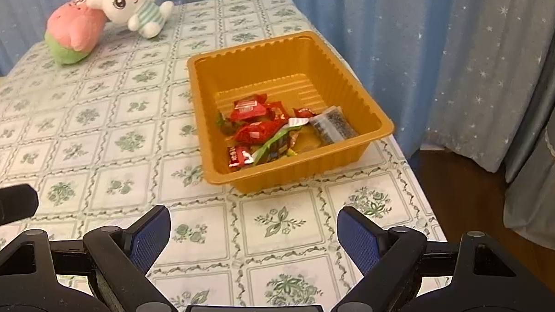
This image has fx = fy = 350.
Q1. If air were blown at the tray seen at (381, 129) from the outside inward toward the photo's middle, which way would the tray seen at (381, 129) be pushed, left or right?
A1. left

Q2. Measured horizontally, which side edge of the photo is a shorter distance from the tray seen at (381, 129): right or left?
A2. right

